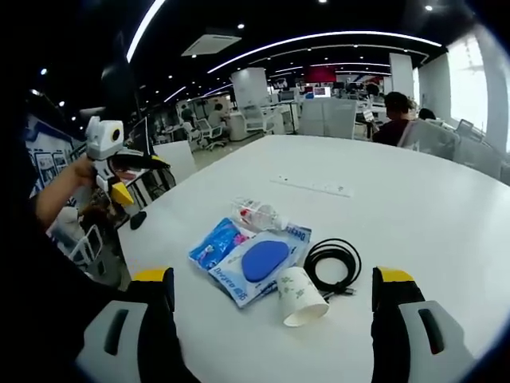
Check whether the width of the bottle is under 82 mm. (yes/no)
Answer: yes
Estimate the camera's range to the white paper cup. (in millimeters)
Answer: ~188 mm
Could you work out the distance between the white paper cup at x=304, y=305 and the smaller blue packet at x=225, y=235 (millimeters)?
Answer: ~254 mm
